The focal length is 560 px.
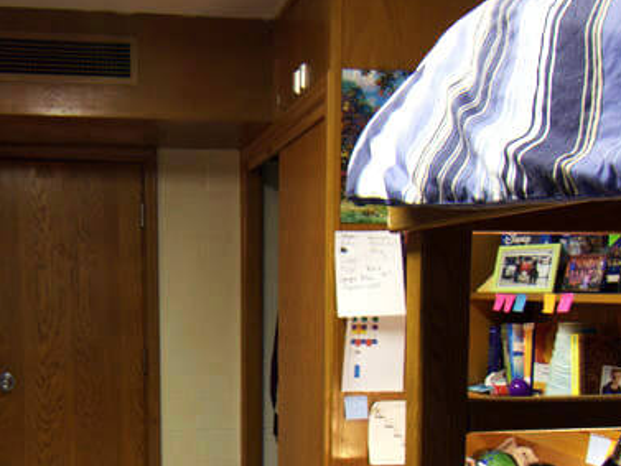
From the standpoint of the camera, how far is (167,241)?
9.27 feet

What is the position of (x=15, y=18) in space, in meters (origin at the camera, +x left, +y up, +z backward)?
(1.23, 0.88, -2.21)

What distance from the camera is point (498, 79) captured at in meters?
0.63

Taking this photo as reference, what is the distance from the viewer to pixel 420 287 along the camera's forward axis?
2.51 ft

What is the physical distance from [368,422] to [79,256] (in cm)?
167

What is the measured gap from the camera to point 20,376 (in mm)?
2541

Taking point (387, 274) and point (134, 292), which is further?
point (134, 292)

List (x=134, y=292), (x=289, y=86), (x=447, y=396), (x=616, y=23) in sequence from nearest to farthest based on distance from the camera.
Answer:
1. (x=616, y=23)
2. (x=447, y=396)
3. (x=289, y=86)
4. (x=134, y=292)

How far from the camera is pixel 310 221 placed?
2102 millimetres

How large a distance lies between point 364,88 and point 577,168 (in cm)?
151

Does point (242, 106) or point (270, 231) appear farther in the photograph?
point (270, 231)

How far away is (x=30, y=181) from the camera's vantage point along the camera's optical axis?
2629 millimetres

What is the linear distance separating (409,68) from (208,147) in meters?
1.26

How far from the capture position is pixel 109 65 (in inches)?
90.8

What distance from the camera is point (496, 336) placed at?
2.25 meters

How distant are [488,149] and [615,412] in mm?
458

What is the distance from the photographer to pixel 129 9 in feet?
7.61

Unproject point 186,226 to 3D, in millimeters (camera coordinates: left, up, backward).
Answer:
(671, 28, -2861)

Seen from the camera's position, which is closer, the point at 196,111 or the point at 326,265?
the point at 326,265

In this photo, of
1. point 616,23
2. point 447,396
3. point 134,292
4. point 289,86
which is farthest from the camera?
point 134,292

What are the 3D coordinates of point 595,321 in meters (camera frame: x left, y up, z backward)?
(-0.90, -0.31, -1.99)

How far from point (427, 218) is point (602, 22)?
0.29 metres

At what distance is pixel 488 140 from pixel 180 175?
244 cm
